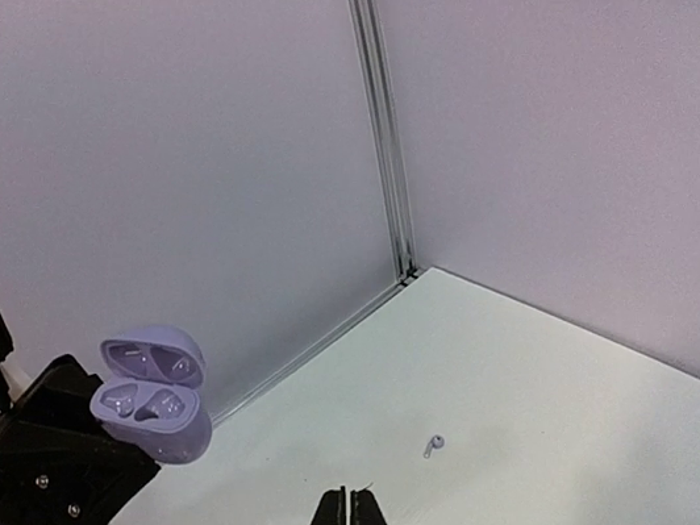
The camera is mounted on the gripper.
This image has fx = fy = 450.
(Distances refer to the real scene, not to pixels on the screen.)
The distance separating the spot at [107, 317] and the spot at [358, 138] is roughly 0.470 m.
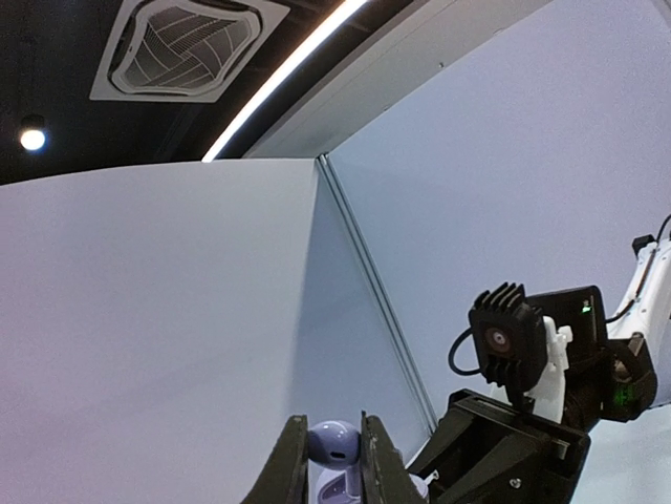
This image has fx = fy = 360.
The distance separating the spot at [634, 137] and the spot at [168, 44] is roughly 2.097 m.
